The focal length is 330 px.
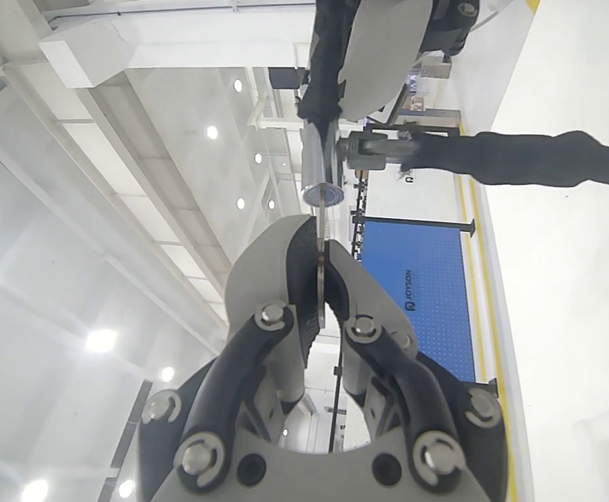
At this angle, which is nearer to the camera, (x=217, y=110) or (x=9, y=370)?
(x=9, y=370)

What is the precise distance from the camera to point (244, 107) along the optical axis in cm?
597.5

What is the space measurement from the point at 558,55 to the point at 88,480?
21.597 feet

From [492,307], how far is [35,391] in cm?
533.2

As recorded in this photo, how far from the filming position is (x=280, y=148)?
256.60 inches

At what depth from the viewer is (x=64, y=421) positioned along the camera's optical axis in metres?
4.434

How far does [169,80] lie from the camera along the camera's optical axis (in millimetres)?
4872

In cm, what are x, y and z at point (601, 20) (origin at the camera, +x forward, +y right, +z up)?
(33.1, 35.3, 27.5)

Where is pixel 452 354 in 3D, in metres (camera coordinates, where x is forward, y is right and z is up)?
(2.433, 1.132, -0.796)

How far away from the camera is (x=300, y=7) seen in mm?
3733

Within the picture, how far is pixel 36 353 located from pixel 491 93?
5869mm

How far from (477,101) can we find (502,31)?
628 millimetres

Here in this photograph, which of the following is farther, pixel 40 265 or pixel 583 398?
pixel 40 265

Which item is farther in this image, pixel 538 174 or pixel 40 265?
pixel 40 265

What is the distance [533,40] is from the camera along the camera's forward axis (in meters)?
0.507

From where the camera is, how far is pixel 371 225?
3089 mm

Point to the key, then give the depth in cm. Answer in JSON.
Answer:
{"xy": [321, 274], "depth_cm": 11.0}

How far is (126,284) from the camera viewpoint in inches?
211.06

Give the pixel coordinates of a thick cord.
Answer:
[570, 160]
